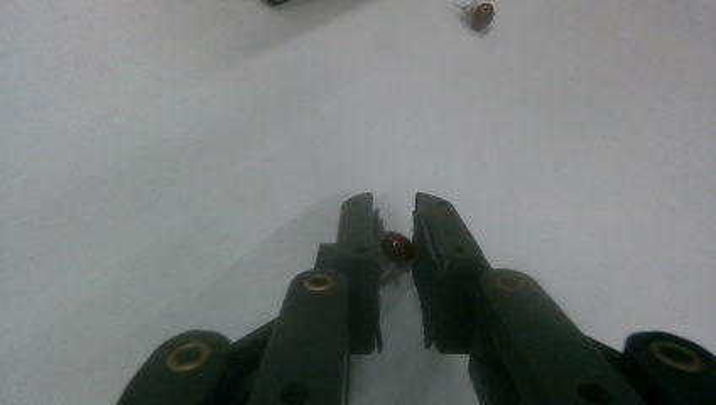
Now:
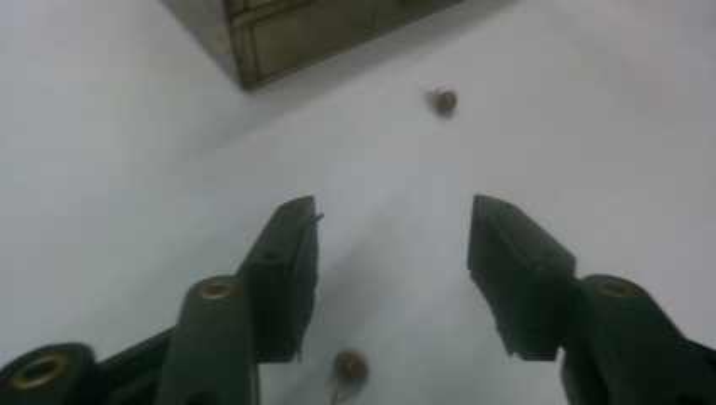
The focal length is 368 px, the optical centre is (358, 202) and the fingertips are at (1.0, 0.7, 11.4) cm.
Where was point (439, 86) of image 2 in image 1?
[474, 1]
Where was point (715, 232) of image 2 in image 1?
out of view
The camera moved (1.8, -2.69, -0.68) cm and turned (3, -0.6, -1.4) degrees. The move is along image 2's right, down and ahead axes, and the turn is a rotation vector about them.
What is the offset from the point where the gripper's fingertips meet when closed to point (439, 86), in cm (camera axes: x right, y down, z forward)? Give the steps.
Match in image 1: (474, 1)
Lens distortion: small
Corrected for the turn = (474, 1) rotated by (-3, 0.6, 1.4) degrees = (480, 28)
Parallax in y = 28 − 86 = -58 px
Pixels from centre = 28 − 202 = -174 px
Depth = (focal length × move down − pixels from centre × move ahead) / parallax = (368 × (-2.69) − (-174) × (-0.68)) / (-58) = (-989.92 − 118.32) / (-58) = -1108.24 / (-58) = 19.1 cm
Right of the camera = (x − centre x) × depth / focal length = (439 − 358) × 19.1 / 368 = 4.2 cm
Down from the camera = (y − centre y) × depth / focal length = (86 − 202) × 19.1 / 368 = -6.0 cm
From the fingertips = (right, down, depth) − fingertips = (4.2, -6.0, 19.1) − (1.0, 0.7, 11.4) = (3.2, -6.7, 7.7) cm
Between the fingers? no
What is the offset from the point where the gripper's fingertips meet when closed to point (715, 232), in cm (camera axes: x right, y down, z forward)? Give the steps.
Match in image 1: out of view, so can't triangulate
Depth by eye ≈ 16.6 cm
Right of the camera ≈ 16.3 cm
Down from the camera ≈ 1.3 cm
From the fingertips = (right, down, depth) − fingertips = (16.3, 1.3, 16.6) − (1.0, 0.7, 11.4) = (15.3, 0.6, 5.2) cm
Between the fingers? no
